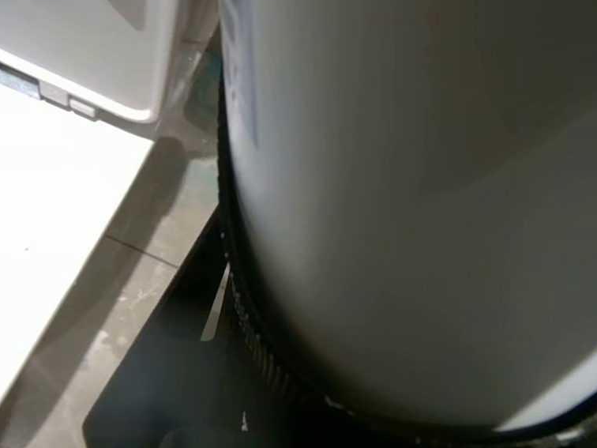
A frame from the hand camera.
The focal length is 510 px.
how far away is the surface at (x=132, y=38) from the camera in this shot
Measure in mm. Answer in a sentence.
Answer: From where the picture was taken, the surface at (x=132, y=38) is about 307 mm away.
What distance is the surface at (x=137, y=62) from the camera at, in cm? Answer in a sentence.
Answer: The estimated depth of the surface at (x=137, y=62) from the camera is 32.9 cm.
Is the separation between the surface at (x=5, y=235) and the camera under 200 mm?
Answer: no
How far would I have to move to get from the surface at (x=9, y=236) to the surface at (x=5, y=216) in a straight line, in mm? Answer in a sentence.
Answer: distance from the surface at (x=9, y=236) to the surface at (x=5, y=216) is roughly 15 mm
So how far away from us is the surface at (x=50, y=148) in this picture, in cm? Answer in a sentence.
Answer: The depth of the surface at (x=50, y=148) is 40.3 cm.
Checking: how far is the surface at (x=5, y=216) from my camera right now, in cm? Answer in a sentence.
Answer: The surface at (x=5, y=216) lies at roughly 38.8 cm from the camera.
